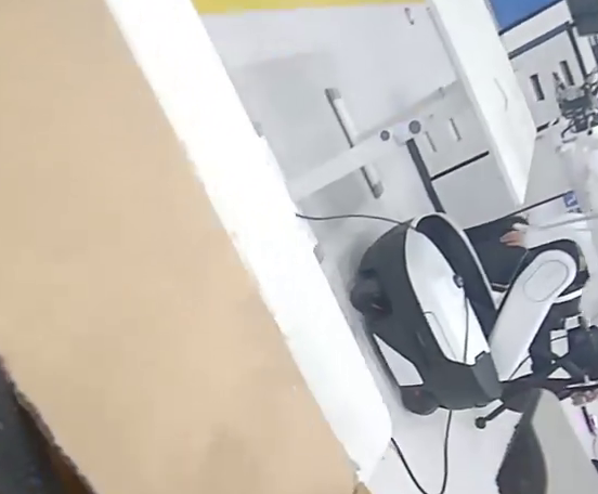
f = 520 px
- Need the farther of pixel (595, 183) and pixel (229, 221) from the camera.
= pixel (595, 183)
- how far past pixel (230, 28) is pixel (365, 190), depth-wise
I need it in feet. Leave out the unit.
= 1.4
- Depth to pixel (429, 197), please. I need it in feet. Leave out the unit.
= 10.0
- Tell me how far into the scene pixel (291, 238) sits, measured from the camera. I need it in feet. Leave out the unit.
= 1.8
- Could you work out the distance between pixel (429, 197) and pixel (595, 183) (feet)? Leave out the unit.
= 5.1
